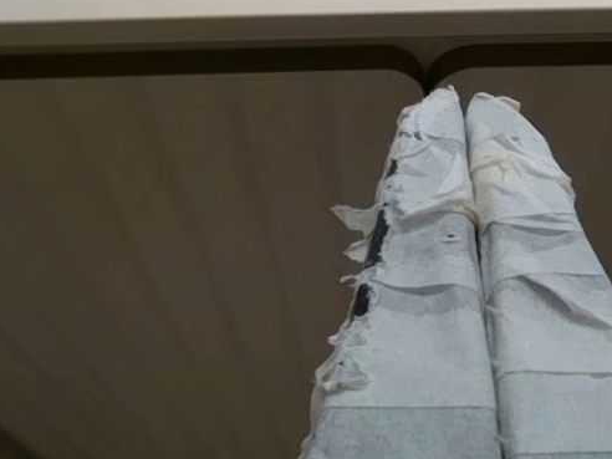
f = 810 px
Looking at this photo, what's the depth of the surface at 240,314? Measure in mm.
632 millimeters.
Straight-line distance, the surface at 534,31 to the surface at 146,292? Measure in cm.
35.5 centimeters.
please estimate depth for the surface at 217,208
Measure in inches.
19.7 inches.
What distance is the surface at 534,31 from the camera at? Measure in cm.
35.9 centimeters.
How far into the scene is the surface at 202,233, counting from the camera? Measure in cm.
52.6 centimeters.
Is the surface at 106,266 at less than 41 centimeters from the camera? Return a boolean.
False
